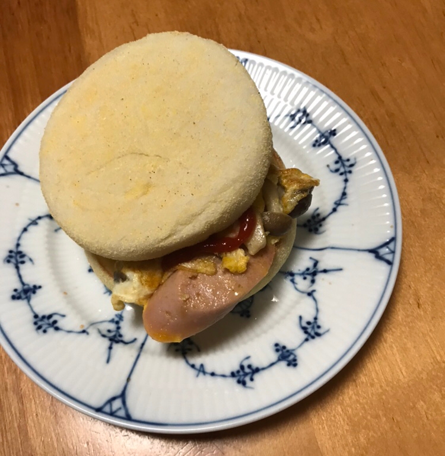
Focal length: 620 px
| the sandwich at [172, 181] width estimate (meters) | 0.089 |
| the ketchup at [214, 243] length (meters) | 0.041 |
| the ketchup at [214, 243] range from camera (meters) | 0.248 |
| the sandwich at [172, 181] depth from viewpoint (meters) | 0.232 |
